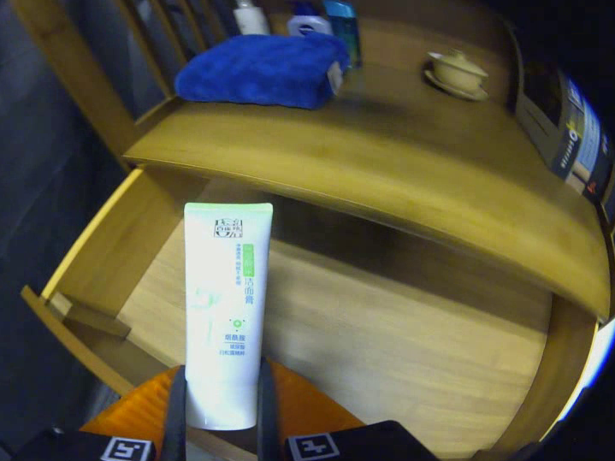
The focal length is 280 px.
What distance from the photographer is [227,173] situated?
228 mm

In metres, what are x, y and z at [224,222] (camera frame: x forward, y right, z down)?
(0.122, -0.037, -0.004)

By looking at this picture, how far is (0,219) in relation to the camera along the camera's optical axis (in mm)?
323

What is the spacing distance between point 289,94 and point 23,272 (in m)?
0.691

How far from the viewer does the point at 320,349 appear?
0.821 ft

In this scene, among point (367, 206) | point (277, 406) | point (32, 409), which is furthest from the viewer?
point (32, 409)

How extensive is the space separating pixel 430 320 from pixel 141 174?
35.6cm

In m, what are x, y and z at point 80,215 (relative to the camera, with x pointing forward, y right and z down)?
(0.571, -0.594, -0.063)

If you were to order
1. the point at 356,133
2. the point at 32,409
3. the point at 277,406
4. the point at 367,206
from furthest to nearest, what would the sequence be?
1. the point at 32,409
2. the point at 356,133
3. the point at 367,206
4. the point at 277,406

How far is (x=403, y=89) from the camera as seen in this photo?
0.335 metres

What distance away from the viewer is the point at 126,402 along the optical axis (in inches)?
2.86

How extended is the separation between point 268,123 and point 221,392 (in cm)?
27.2

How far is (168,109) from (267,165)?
0.188m

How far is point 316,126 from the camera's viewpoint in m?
0.267

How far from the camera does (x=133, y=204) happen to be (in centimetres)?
25.6

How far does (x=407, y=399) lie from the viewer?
21.7 centimetres

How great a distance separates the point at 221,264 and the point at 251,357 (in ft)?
0.165

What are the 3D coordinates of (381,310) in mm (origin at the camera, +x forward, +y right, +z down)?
(270, 80, 89)

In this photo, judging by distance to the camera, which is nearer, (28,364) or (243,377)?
(243,377)

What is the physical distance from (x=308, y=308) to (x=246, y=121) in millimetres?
232

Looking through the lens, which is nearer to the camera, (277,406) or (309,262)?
(277,406)

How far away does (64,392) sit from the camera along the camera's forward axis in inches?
18.01

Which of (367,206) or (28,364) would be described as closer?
(367,206)
